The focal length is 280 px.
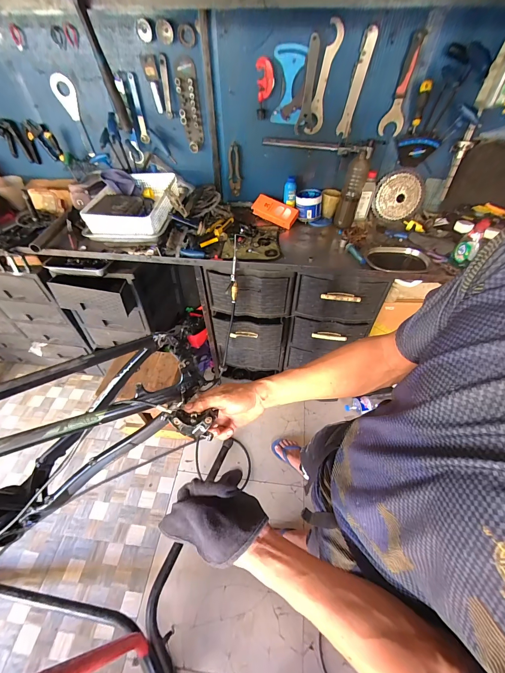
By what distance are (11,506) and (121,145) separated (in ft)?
3.716

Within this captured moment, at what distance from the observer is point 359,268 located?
2.953ft

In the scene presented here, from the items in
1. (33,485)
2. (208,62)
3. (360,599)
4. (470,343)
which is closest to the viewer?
(470,343)

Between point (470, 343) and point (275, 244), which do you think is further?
point (275, 244)

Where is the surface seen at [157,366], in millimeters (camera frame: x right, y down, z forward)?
(-407, 127, 1187)

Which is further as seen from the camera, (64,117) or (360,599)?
(64,117)

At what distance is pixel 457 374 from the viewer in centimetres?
23.7

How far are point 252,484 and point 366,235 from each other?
3.816 ft

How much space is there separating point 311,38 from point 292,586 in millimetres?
1272

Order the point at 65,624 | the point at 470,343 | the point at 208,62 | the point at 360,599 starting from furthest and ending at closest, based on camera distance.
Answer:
the point at 65,624 → the point at 208,62 → the point at 360,599 → the point at 470,343

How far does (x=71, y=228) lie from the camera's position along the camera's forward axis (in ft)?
3.354

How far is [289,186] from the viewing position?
1.065m

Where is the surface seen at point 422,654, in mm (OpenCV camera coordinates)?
(174, 327, 286)

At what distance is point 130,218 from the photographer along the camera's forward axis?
87.1 cm

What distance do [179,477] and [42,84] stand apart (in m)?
1.593

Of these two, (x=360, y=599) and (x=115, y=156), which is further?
(x=115, y=156)

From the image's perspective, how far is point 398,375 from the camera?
44.7cm

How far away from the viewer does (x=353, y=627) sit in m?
0.314

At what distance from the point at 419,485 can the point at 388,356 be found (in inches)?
8.54

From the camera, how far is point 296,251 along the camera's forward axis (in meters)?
1.012

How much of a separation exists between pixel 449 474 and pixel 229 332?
96.8 centimetres

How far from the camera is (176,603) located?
3.165ft

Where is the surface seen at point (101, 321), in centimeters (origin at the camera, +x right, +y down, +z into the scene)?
(-69.2, -6.8, 127.5)
